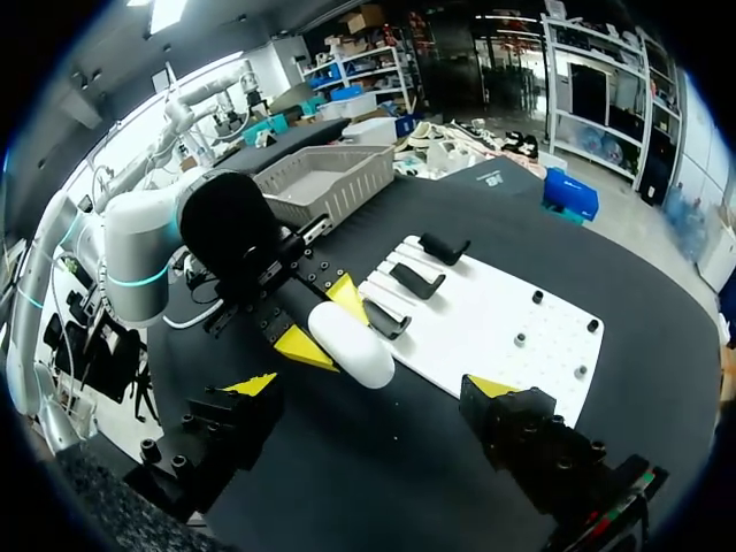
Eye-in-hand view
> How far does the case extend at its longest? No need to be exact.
6 cm.
